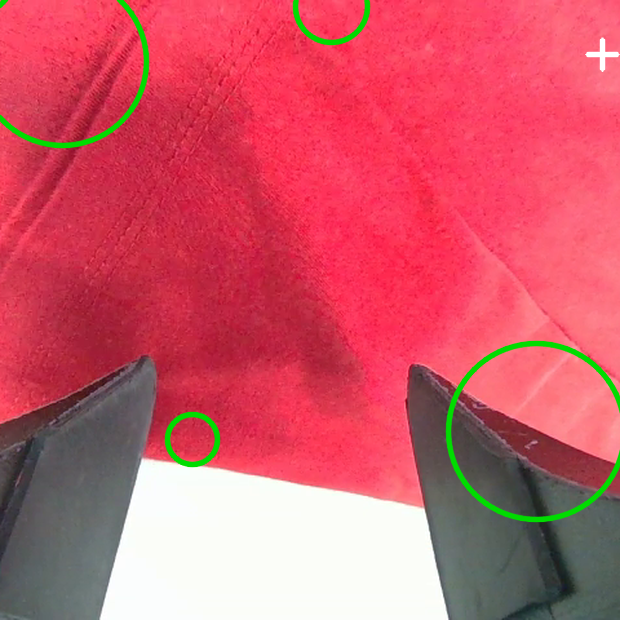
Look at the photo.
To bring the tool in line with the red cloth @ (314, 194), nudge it right.
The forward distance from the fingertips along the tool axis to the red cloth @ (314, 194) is forty-five millimetres.
